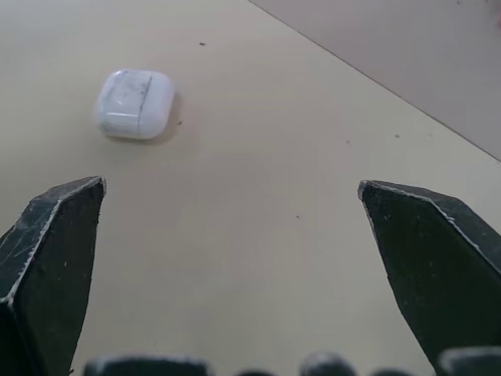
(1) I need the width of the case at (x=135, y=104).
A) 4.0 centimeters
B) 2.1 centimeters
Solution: A
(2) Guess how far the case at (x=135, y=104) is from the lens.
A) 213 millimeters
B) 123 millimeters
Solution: A
